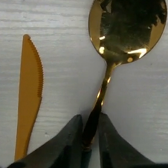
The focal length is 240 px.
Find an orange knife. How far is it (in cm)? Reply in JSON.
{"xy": [29, 93], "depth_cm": 14.5}
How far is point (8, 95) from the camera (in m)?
0.146
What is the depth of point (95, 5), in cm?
12.7
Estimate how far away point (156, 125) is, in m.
0.148
